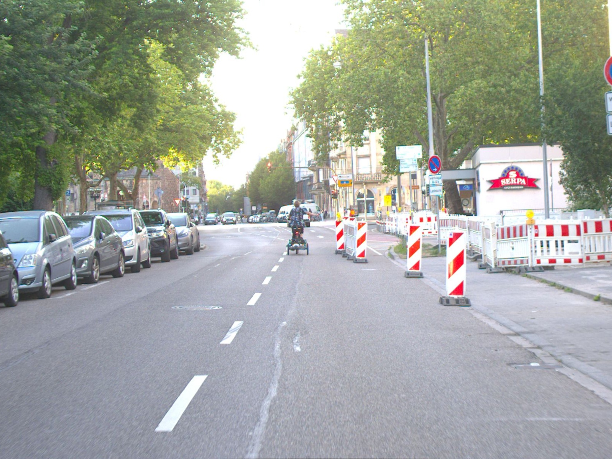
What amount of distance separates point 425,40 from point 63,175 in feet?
114

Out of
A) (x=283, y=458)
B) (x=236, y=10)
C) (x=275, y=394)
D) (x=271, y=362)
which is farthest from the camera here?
(x=236, y=10)

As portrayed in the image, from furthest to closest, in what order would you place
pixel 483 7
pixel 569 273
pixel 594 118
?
pixel 483 7, pixel 594 118, pixel 569 273

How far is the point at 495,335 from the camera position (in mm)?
15812

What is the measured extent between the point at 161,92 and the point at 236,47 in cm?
410

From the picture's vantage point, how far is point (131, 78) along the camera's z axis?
149 feet

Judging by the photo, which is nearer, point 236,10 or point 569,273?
point 569,273

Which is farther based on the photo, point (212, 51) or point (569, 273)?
point (212, 51)

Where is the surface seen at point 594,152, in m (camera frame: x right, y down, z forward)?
(9.19, -2.43, 41.63)

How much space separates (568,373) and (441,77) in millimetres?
64053

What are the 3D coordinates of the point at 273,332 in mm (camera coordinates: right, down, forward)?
(-404, 1273, 16287)

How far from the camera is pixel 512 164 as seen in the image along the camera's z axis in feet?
222

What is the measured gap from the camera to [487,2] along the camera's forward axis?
241ft

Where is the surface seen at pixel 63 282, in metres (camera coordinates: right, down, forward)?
(-4.46, 0.96, 24.14)

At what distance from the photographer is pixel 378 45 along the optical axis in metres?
79.5

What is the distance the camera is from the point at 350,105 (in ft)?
245

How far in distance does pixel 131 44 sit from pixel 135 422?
38.0m

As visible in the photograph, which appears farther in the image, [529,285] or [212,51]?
[212,51]

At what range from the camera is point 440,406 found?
10.1 metres

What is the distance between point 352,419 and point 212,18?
37.2 meters

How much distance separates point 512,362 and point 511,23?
6248 centimetres

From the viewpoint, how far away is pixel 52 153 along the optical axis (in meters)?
47.8

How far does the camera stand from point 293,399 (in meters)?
10.5
